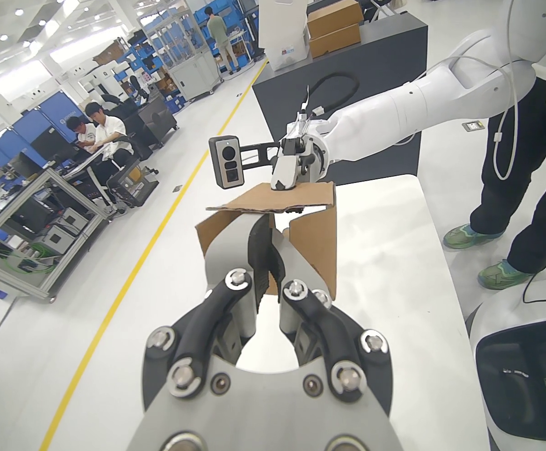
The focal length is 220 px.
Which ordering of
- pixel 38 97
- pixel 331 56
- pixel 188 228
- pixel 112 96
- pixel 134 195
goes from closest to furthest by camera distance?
pixel 331 56, pixel 188 228, pixel 134 195, pixel 112 96, pixel 38 97

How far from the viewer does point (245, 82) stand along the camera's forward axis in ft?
15.873

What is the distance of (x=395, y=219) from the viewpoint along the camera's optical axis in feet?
1.823

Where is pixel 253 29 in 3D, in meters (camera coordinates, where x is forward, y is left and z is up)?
(5.515, 0.492, 5.062)

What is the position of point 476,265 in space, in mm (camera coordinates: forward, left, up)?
(1020, -990, -193)

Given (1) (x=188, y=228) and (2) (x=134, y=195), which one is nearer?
(1) (x=188, y=228)

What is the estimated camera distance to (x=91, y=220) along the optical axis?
2.603 meters

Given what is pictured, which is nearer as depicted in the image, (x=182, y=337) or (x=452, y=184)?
(x=182, y=337)

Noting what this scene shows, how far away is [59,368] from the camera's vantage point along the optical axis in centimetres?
150.5

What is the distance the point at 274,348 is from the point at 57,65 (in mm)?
8323

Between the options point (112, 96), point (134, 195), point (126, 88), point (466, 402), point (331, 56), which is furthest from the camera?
point (126, 88)

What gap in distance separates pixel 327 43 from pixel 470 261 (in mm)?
1217

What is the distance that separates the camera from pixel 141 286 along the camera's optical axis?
1.753 m

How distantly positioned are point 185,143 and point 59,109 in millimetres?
4117

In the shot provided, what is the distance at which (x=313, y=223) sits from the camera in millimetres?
148

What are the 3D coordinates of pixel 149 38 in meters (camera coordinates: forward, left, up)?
(4.923, 2.951, 4.485)

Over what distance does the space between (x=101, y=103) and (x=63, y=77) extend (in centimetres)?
347.8

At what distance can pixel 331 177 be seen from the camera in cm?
142.4

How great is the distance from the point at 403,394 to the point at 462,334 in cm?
14.9

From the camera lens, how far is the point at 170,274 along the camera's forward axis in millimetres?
1718

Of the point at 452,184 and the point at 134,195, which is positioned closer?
the point at 452,184

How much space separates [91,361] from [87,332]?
29.2 centimetres

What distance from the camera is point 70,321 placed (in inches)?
71.01
